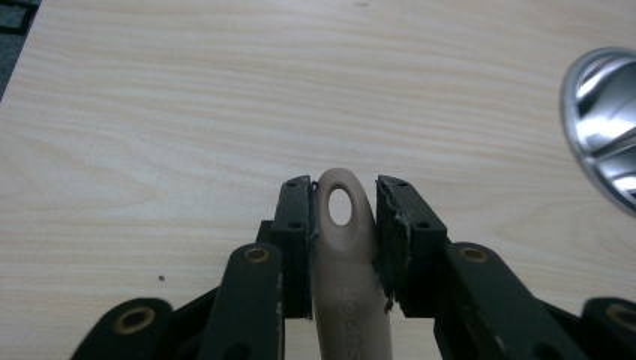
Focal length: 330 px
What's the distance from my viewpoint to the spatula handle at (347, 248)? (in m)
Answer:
I'd estimate 0.095m.
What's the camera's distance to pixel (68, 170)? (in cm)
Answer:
The depth is 16.2cm.
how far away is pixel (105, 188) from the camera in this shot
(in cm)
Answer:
Approximately 16.4cm.
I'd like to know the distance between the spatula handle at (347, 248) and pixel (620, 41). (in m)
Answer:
About 0.340m apart.
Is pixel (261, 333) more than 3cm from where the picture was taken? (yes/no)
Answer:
Yes
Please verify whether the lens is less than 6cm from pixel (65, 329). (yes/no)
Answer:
No
